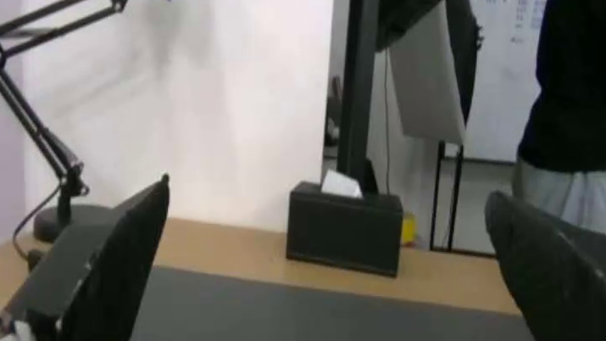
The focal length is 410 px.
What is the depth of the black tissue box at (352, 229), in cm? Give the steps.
True span ≈ 18.9 cm
Edge pixels: (288, 220), (400, 237)
Span in pixels = √((400 - 288)² + (237 - 220)²) = 113 px
Distance = focal length × true span / span in pixels = 410 × 18.9 / 113 = 68.6 cm
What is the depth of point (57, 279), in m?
0.08
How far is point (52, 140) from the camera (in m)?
0.69
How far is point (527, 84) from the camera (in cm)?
256.6
